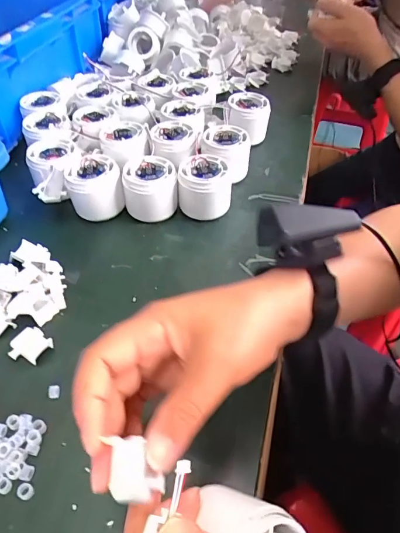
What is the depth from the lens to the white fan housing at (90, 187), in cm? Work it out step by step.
Opposite edges: (94, 153), (94, 222)
Real span parallel to the image plane ≈ 7.6 cm
Span in the image = 222 - 153 = 69 px
Focal length ≈ 390 px
Distance from the camera = focal length × real span / span in the image = 390 × 7.6 / 69 = 43.0 cm
